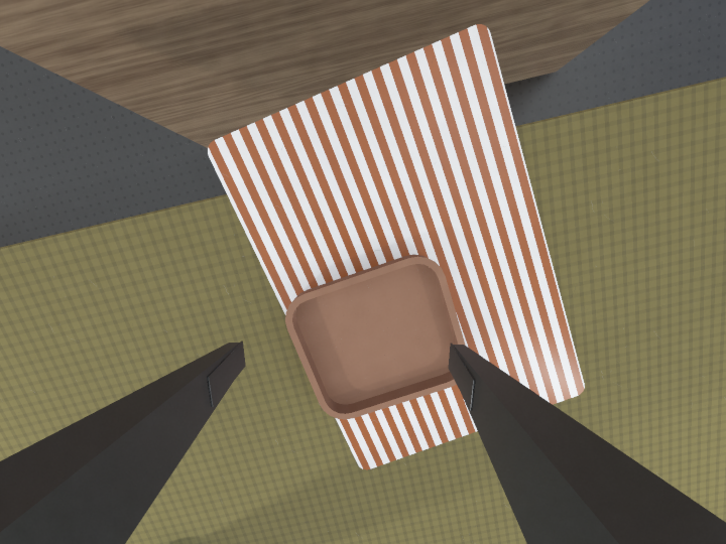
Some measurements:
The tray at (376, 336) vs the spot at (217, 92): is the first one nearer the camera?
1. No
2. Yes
2
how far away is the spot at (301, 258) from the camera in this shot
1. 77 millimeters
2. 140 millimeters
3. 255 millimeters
3
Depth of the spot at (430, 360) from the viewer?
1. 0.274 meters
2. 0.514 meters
1
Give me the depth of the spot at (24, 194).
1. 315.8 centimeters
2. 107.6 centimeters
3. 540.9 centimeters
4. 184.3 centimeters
2
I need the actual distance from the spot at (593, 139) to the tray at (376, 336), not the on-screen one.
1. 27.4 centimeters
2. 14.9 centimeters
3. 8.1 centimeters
1
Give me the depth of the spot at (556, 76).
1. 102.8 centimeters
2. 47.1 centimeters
1
